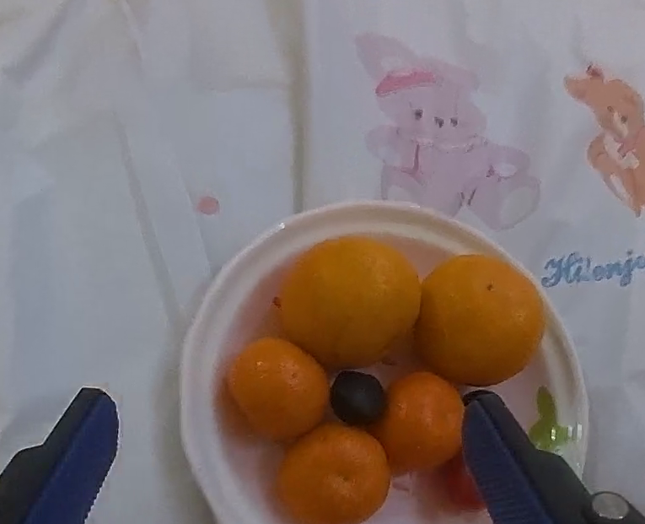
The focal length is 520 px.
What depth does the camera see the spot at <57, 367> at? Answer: Roughly 0.196 meters
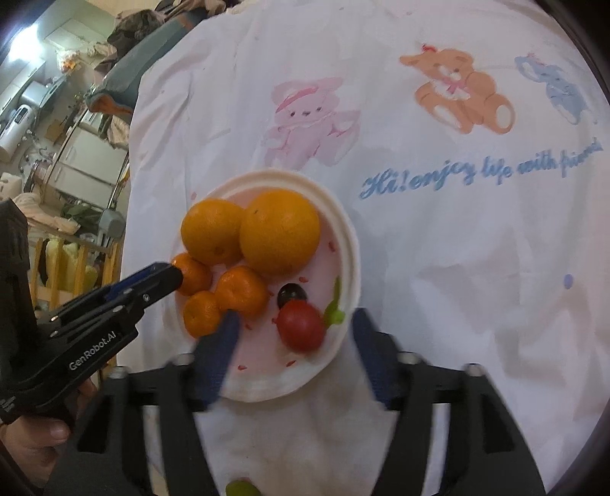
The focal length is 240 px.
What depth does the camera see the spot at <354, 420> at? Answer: Roughly 0.130 meters
